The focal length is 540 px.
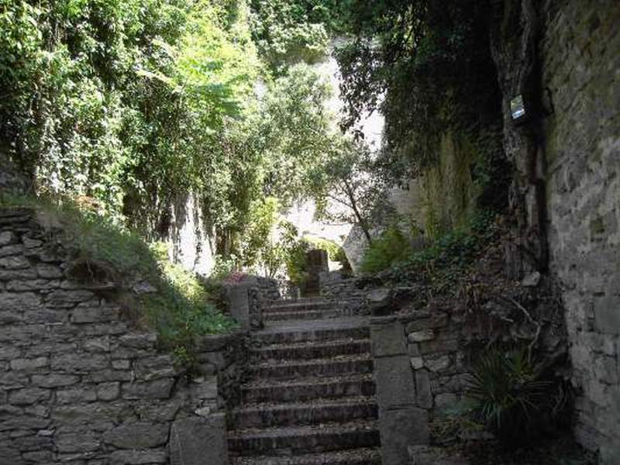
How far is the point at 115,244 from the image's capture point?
5.48 m

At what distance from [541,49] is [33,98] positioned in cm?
575

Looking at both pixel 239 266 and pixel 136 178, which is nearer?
pixel 136 178

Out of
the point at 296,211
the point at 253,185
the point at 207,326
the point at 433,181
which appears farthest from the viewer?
the point at 296,211

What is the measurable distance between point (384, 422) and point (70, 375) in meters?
2.84

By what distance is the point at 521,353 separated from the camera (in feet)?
14.7

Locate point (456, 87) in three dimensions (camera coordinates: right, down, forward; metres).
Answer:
(1.95, -1.93, 7.19)

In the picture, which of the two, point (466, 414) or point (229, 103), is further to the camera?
point (229, 103)

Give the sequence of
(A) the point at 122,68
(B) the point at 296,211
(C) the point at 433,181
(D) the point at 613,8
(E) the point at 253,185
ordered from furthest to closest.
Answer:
(B) the point at 296,211
(E) the point at 253,185
(C) the point at 433,181
(A) the point at 122,68
(D) the point at 613,8

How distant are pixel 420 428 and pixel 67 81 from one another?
19.3 feet

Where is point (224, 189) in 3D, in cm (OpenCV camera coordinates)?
(-194, -97, 1222)

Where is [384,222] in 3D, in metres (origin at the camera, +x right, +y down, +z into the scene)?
(1.88, -0.27, 13.72)

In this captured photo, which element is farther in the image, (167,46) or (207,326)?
(167,46)

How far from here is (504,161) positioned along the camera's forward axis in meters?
6.62

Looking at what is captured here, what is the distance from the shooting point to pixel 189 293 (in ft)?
23.4

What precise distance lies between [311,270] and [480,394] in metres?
14.3

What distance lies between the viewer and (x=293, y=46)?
1877 cm

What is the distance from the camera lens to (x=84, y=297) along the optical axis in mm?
4844

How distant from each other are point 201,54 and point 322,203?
701 cm

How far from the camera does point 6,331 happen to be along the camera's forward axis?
477 cm

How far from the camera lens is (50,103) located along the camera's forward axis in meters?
6.81

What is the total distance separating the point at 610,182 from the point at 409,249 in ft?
21.7

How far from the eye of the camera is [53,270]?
4.82 meters
